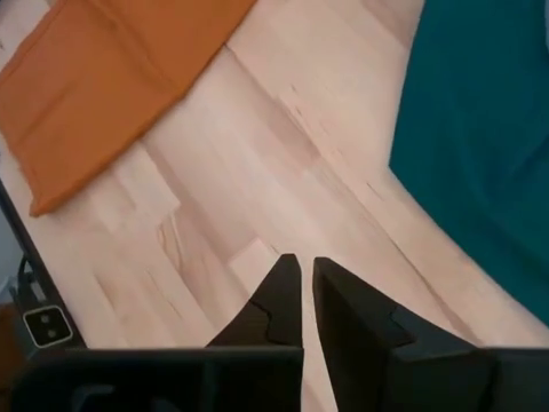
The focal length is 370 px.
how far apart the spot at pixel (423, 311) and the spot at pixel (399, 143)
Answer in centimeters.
13.7 centimetres
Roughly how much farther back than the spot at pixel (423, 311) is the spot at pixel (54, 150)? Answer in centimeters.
14.1 centimetres
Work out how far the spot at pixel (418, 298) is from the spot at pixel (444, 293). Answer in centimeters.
2.0 centimetres
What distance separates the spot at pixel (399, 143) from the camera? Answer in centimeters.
30.8 centimetres
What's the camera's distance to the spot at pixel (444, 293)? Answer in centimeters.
29.6 centimetres
